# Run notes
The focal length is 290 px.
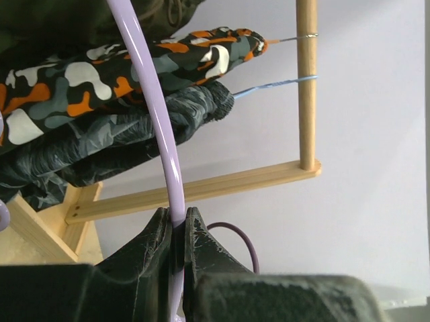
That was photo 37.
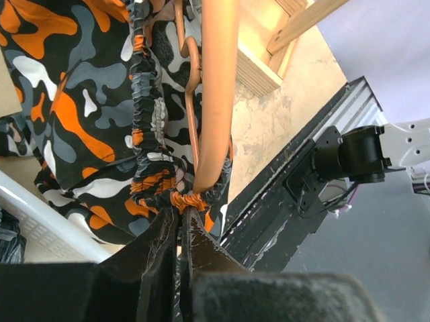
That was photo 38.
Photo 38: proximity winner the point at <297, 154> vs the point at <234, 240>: point at <234, 240>
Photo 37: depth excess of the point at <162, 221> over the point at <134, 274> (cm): 5.0
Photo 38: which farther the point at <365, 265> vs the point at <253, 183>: point at <365, 265>
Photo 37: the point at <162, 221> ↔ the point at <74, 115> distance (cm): 19.7
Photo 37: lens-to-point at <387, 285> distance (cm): 91.0
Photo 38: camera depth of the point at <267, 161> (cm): 51.1
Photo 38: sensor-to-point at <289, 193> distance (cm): 51.6
